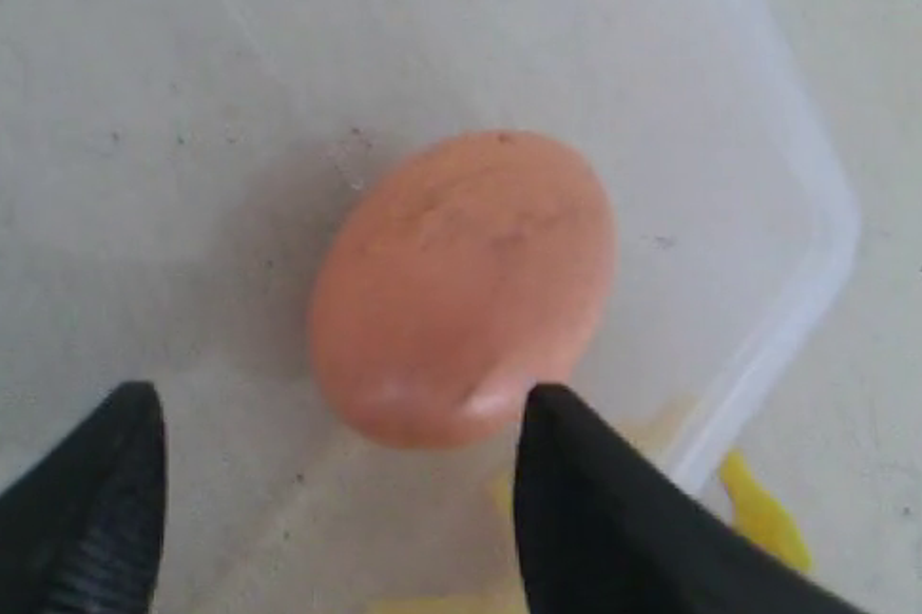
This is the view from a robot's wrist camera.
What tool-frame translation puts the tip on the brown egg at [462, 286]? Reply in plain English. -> Should be 1.7 cm to the right, 1.2 cm up and 2.3 cm forward.
